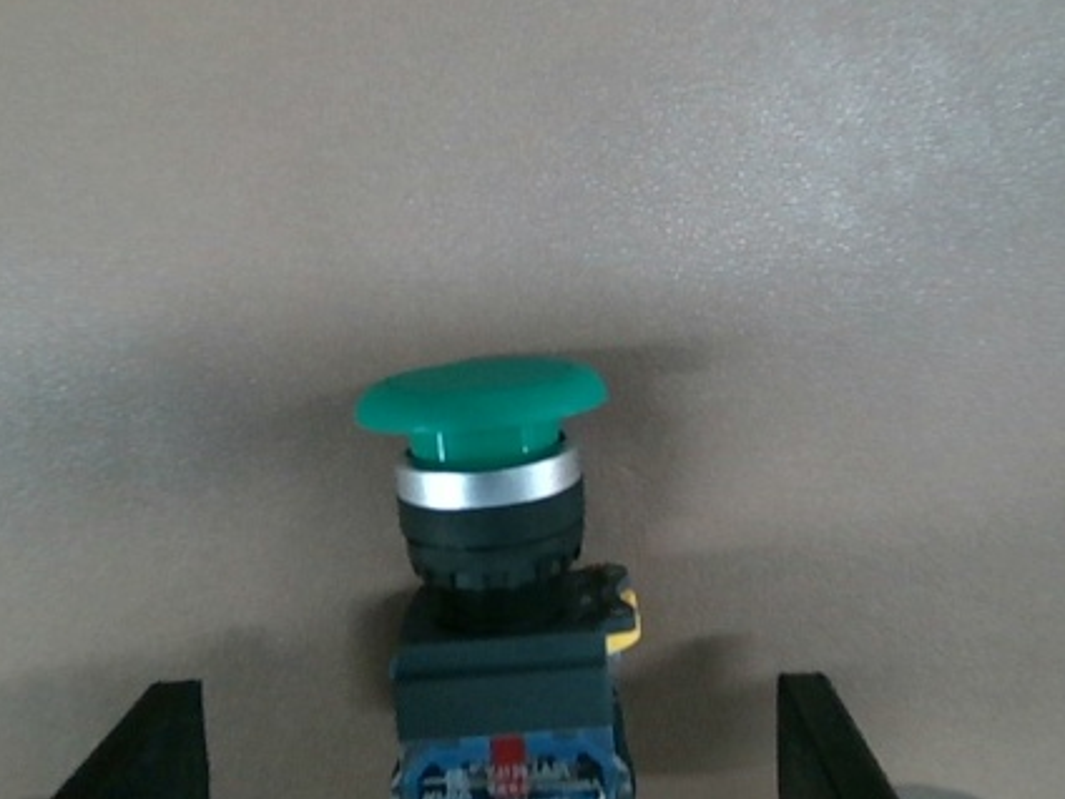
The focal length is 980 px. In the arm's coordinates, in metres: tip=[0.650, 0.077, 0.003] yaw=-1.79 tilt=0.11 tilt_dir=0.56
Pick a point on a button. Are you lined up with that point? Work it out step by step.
Button: pixel (493, 564)
Where the gripper would land: (491, 694)
Gap right in the picture: about 0.002 m
Gap up in the picture: about 0.026 m
Picture right, in the arm's axes = (cos(yaw), sin(yaw)) = (cos(-1.79), sin(-1.79)) = (-0.217, -0.976)
Picture up, in the arm's axes = (-sin(yaw), cos(yaw)) = (0.976, -0.217)
Move = gap right * picture right + gap up * picture up = 0.002 * (-0.217, -0.976) + 0.026 * (0.976, -0.217) = (0.025, -0.008) m
Target = tip + move = (0.650, 0.077) + (0.025, -0.008) = (0.675, 0.069) m
Distance to move = sqrt(0.025^2 + (-0.008)^2) = 0.026 m
Lined up (within 0.02 m)? 0.026 >= 0.02, so no
